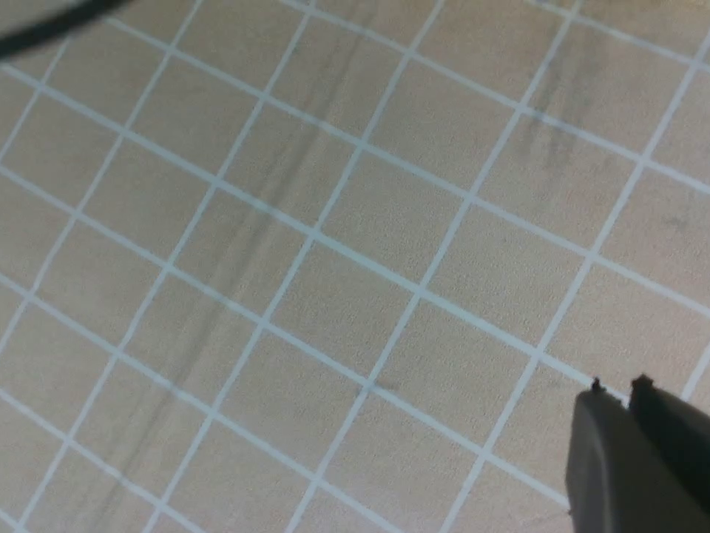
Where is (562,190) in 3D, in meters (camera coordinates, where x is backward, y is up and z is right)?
(-0.255, 0.029, 0.079)

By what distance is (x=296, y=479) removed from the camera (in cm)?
25.8

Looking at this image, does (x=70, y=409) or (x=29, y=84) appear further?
(x=29, y=84)

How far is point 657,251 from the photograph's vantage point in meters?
0.244

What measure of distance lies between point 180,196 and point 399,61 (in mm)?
108

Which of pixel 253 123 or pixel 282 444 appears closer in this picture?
pixel 282 444

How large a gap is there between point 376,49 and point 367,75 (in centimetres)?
1.2

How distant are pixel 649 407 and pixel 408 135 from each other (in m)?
0.188

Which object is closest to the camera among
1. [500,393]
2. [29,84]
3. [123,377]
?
[500,393]

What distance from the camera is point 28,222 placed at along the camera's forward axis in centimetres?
30.4

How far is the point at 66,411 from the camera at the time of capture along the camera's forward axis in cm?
28.3

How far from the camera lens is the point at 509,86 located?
0.876ft

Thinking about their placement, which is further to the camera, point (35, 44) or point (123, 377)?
point (35, 44)

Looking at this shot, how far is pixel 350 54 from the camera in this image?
11.19 inches

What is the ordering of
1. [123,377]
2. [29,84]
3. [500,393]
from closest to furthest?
[500,393]
[123,377]
[29,84]

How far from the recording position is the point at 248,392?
268 mm

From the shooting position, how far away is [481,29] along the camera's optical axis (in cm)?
27.4

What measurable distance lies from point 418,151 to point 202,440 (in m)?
0.145

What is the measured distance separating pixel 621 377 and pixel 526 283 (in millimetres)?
47

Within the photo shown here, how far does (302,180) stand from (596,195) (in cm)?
11.6

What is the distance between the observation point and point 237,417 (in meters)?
0.267

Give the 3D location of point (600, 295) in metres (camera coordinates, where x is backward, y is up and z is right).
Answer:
(-0.246, -0.010, 0.090)

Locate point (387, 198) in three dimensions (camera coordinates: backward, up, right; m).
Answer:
(-0.270, 0.028, 0.013)
